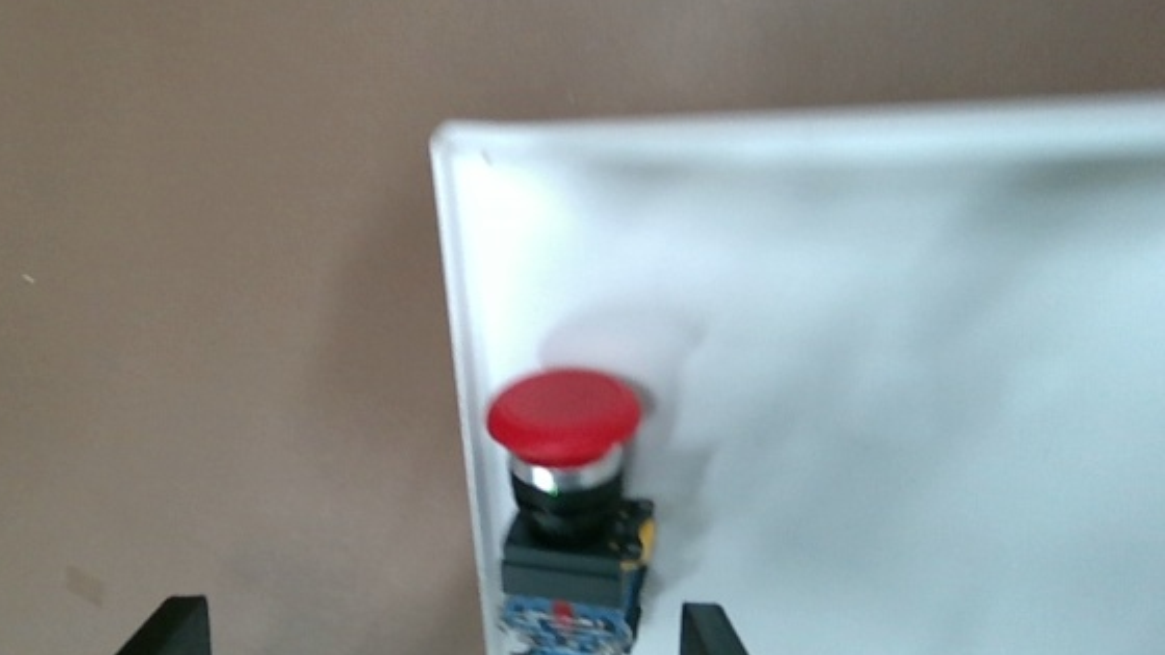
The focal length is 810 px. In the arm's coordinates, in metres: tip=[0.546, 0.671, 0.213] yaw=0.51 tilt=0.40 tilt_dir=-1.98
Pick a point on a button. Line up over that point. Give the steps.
Button: at (568, 516)
Going straight down, the gripper lands at: (520, 500)
Offset right in the picture ~ 0.012 m
Offset up in the picture ~ -0.005 m
Picture right, in the arm's axes = (cos(yaw), sin(yaw)) = (cos(0.51), sin(0.51)) = (0.873, 0.488)
Picture up, in the arm's axes = (-sin(yaw), cos(yaw)) = (-0.488, 0.873)
Move = offset right * picture right + offset up * picture up = 0.012 * (0.873, 0.488) + (-0.005) * (-0.488, 0.873) = (0.013, 0.001) m
Goal = tip + move = (0.546, 0.671) + (0.013, 0.001) = (0.559, 0.672) m
Length of the move = sqrt(0.013**2 + 0.001**2) = 0.013 m
Already lined up (within 0.02 m)? 0.013 < 0.02, so yes
